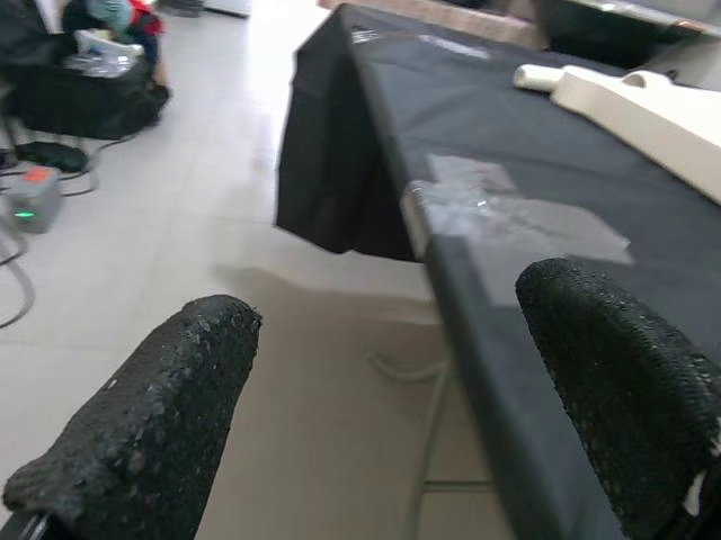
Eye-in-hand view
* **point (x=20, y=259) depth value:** 1.037 m
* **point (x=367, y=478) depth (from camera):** 0.803 m
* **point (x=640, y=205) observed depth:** 0.331 m
